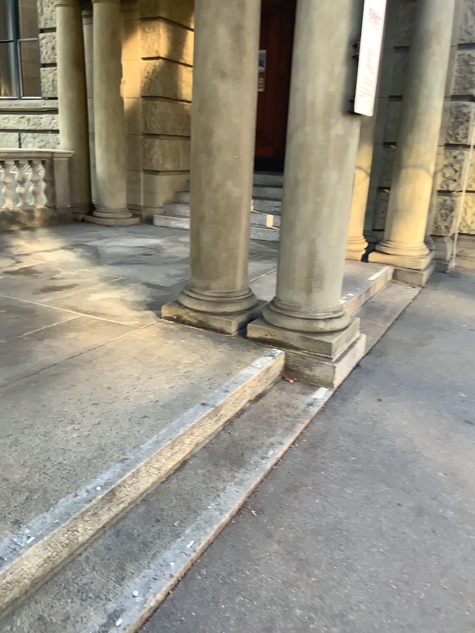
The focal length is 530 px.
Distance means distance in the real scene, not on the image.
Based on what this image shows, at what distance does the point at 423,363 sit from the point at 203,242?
1.71 metres

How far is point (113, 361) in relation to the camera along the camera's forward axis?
2924mm

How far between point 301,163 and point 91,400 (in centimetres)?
176

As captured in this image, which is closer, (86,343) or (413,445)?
(413,445)

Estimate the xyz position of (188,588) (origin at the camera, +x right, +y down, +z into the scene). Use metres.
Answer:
(-0.16, 0.91, 1.72)

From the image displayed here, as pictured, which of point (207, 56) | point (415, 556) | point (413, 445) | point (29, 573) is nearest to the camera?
point (29, 573)

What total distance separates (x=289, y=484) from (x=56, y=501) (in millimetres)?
972

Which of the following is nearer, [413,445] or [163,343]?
[413,445]

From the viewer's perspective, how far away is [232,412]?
272 centimetres

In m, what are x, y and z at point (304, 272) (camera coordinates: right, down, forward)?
(0.41, -0.23, 3.22)

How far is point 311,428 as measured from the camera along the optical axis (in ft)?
8.92

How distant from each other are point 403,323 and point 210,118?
2285mm

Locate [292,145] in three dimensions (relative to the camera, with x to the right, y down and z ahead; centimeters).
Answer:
(32, -96, 307)

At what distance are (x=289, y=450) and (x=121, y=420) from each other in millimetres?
804

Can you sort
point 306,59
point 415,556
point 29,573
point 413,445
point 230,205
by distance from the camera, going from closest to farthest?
point 29,573 → point 415,556 → point 413,445 → point 306,59 → point 230,205

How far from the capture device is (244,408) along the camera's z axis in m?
2.81

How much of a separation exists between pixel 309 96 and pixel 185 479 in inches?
84.1

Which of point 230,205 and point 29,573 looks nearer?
point 29,573

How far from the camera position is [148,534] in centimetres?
188

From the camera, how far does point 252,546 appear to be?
6.30 feet

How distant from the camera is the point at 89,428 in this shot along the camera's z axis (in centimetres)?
224

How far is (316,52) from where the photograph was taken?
2.87 meters

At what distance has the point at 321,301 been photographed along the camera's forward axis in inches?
128
